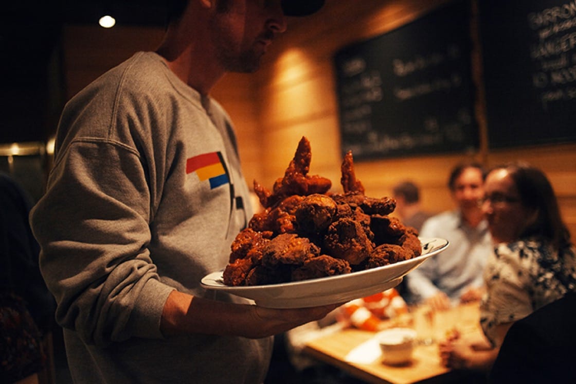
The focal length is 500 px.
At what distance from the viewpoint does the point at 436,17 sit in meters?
3.43

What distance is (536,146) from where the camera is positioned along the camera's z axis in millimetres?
2758

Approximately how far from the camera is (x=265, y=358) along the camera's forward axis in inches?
45.9

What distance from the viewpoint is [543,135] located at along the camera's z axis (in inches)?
105

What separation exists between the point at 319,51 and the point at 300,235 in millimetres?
4112

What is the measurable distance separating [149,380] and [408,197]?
289 centimetres

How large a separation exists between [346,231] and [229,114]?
88cm

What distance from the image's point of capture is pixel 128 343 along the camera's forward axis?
966 millimetres

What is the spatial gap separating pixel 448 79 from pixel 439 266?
1.28 metres

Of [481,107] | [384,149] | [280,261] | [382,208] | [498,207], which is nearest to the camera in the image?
[280,261]

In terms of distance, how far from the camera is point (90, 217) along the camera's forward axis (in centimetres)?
86

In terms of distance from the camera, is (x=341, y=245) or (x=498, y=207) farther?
(x=498, y=207)

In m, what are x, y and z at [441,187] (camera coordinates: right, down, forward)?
(1.10, -0.04, 3.57)

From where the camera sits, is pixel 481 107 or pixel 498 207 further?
pixel 481 107

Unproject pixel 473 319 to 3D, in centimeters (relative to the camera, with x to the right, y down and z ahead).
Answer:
(84, 58, 225)

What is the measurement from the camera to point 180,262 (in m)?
1.01

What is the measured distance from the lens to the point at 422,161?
12.2ft

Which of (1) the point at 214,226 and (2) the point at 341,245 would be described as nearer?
(2) the point at 341,245

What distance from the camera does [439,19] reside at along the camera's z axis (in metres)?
3.41

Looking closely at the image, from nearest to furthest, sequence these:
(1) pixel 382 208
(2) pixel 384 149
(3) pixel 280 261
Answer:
1. (3) pixel 280 261
2. (1) pixel 382 208
3. (2) pixel 384 149

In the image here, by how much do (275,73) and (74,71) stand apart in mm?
4421

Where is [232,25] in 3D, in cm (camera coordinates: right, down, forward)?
(-12, -36, 109)

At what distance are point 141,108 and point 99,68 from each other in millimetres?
103
